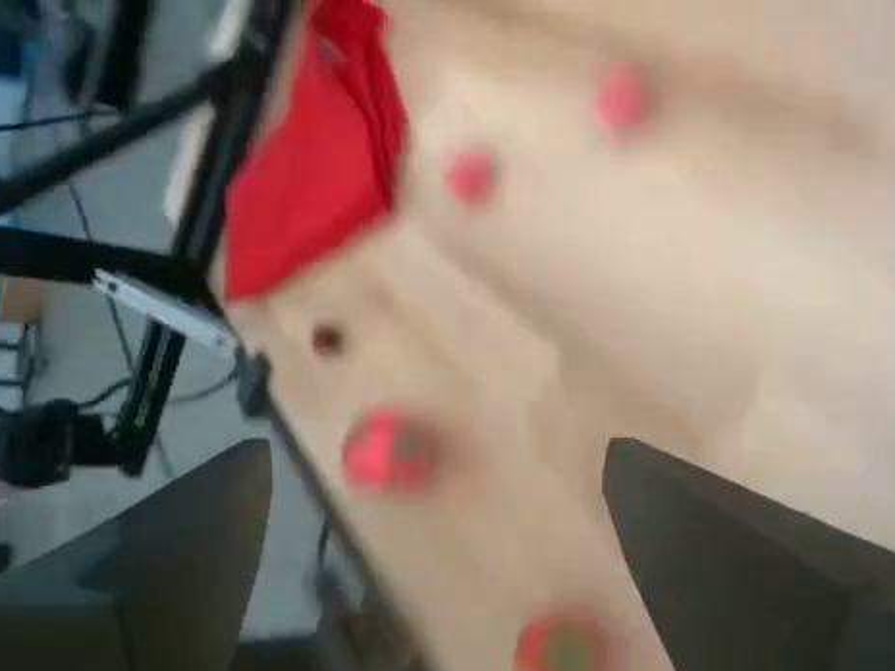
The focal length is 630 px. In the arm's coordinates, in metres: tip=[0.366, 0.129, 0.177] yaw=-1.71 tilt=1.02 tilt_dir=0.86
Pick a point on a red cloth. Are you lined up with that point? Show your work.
Red cloth: pixel (309, 191)
Where the gripper would land if it went straight down: (847, 444)
Offset right in the picture ≈ -0.327 m
Offset up in the picture ≈ 0.186 m
Picture right, in the arm's axes = (cos(yaw), sin(yaw)) = (cos(-1.71), sin(-1.71)) = (-0.139, -0.990)
Picture up, in the arm's axes = (-sin(yaw), cos(yaw)) = (0.990, -0.139)
Move = offset right * picture right + offset up * picture up = -0.327 * (-0.139, -0.990) + 0.186 * (0.990, -0.139) = (0.230, 0.298) m
Target = tip + move = (0.366, 0.129) + (0.230, 0.298) = (0.596, 0.427) m
Distance to move = sqrt(0.230^2 + 0.298^2) = 0.376 m
Lined up (within 0.02 m)? 0.376 >= 0.02, so no
